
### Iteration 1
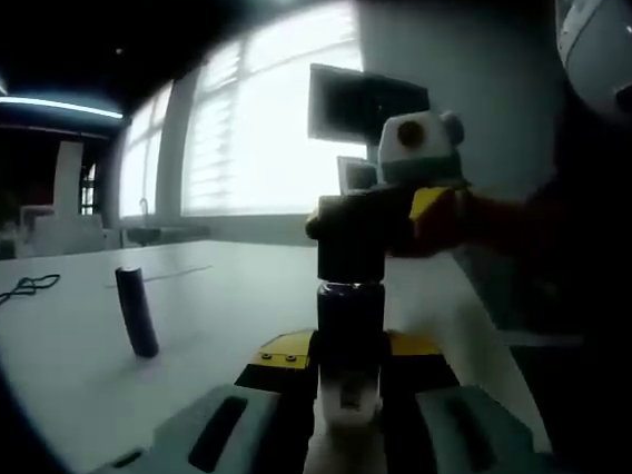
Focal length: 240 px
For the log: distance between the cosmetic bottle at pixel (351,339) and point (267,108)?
Roughly 1786 mm in a straight line.


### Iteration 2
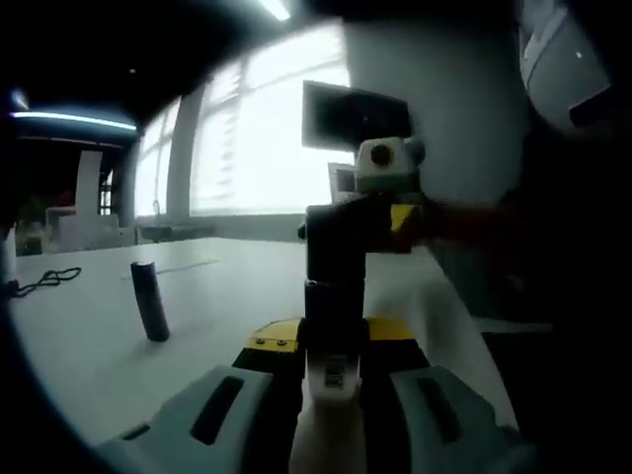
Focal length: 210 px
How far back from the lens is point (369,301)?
Depth: 283 mm.

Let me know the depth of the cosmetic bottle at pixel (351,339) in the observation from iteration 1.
Its depth is about 100 mm.

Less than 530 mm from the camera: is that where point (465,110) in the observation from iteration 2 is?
no

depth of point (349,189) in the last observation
Around 1018 mm.

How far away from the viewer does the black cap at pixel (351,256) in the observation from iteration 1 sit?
103 mm from the camera.

